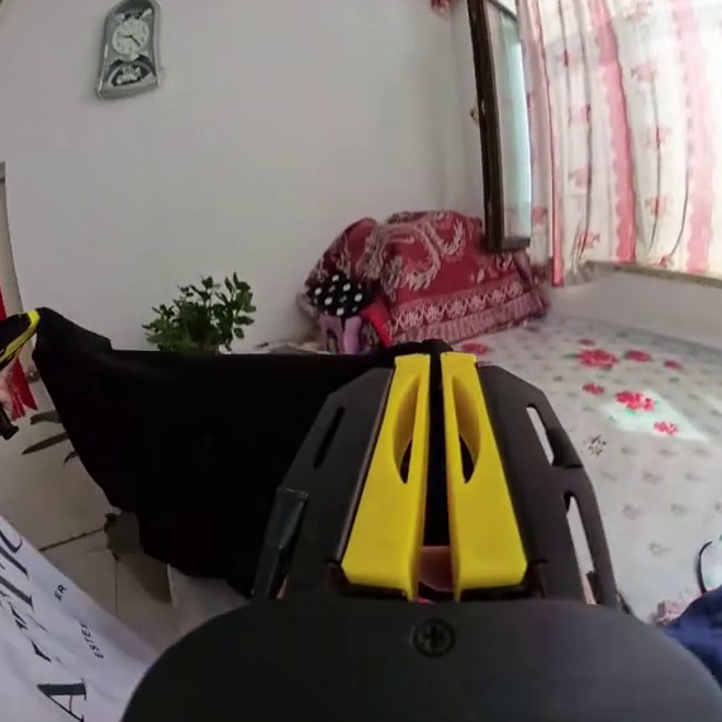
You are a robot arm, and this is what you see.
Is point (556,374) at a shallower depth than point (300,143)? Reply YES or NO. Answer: YES
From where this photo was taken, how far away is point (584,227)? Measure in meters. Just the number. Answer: 1.86
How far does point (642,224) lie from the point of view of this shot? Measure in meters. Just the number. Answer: 1.56
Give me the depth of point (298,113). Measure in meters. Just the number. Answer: 1.77
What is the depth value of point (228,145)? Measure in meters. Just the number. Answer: 1.68
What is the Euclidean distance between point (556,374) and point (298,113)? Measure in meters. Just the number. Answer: 2.04
